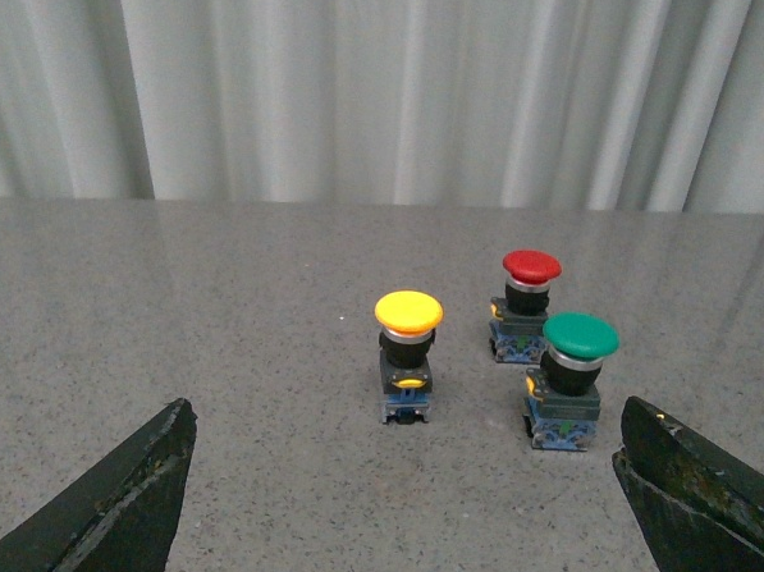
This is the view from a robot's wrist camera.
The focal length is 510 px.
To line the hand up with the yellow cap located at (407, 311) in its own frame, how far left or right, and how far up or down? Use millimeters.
Right 22 millimeters, then down 84 millimeters
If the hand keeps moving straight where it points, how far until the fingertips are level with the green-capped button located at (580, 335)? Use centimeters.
14.6 centimeters
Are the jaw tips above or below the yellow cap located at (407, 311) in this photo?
Below
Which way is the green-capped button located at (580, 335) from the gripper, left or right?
Right
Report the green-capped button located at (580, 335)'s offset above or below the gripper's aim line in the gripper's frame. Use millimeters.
Down 82 millimeters
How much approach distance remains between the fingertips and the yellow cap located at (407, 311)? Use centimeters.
17.4 centimeters
